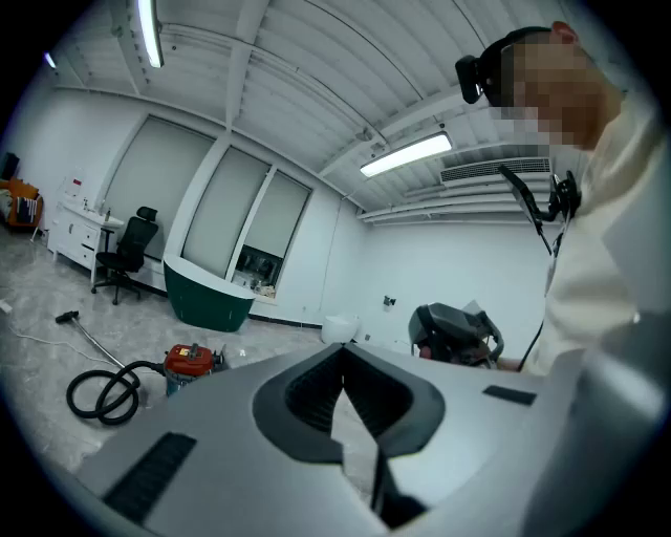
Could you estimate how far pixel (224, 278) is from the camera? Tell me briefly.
It's 2.14 m away.
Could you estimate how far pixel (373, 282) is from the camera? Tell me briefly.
It's 2.93 m away.
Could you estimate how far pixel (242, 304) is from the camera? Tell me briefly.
It's 1.75 m away.
